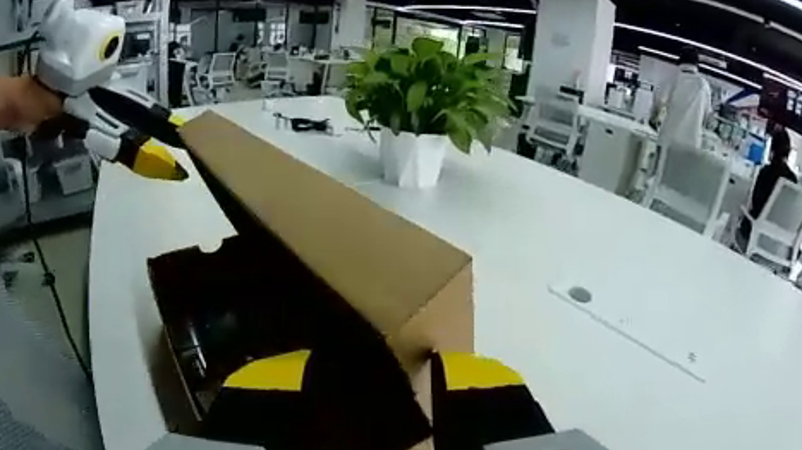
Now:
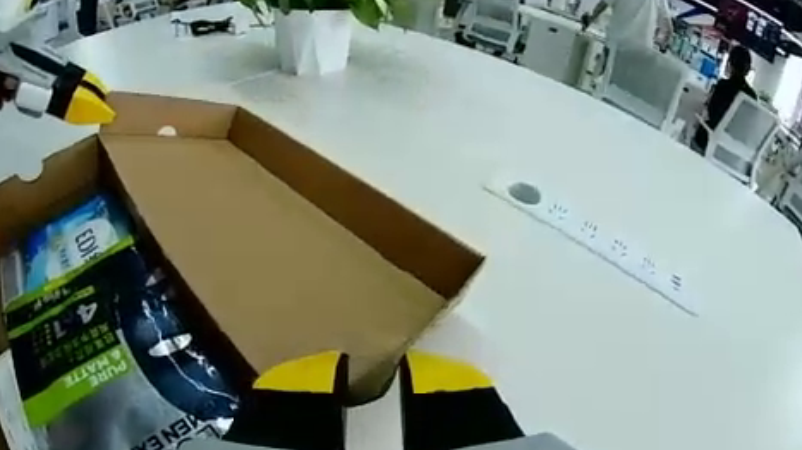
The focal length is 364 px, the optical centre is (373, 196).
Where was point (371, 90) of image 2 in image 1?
[461, 205]
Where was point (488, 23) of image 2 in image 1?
[550, 126]
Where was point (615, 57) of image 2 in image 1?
[666, 157]
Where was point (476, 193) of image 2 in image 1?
[545, 294]
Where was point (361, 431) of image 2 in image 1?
hidden
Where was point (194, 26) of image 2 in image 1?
[295, 122]
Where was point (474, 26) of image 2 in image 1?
[537, 129]
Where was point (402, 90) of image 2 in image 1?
[486, 206]
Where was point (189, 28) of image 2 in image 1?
[290, 123]
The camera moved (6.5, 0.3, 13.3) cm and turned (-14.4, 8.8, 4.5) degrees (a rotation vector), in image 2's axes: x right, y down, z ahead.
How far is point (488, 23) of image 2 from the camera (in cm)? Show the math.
Same point in image 1: (550, 126)
Lens distortion: too large to triangulate
Estimated depth ≈ 286.4 cm
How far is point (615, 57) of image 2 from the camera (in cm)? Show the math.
Same point in image 1: (666, 157)
Lens distortion: too large to triangulate
Estimated depth ≈ 148.3 cm
